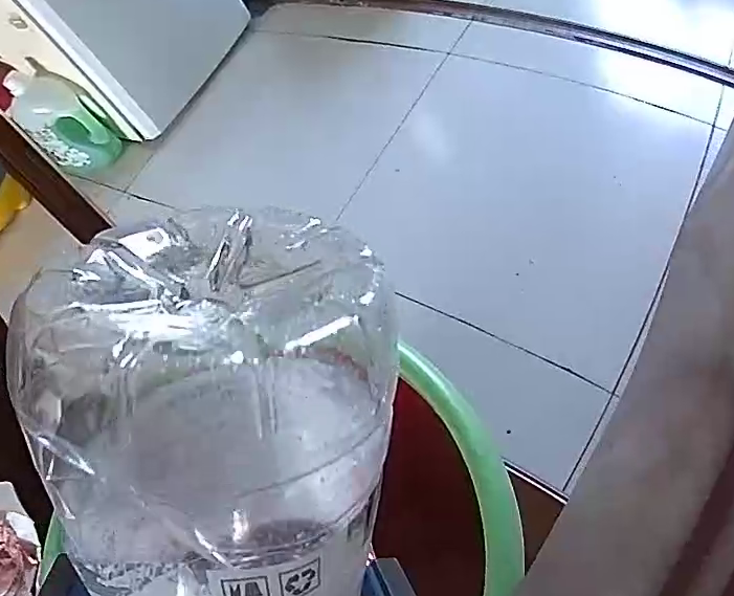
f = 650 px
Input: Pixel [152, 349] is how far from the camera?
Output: About 7.9 centimetres
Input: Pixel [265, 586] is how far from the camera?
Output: About 8.6 centimetres
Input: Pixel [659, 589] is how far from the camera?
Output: About 14.5 centimetres
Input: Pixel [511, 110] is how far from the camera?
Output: About 122.4 centimetres
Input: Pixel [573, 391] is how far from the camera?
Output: About 92.4 centimetres
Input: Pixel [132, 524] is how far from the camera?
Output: About 7.9 centimetres
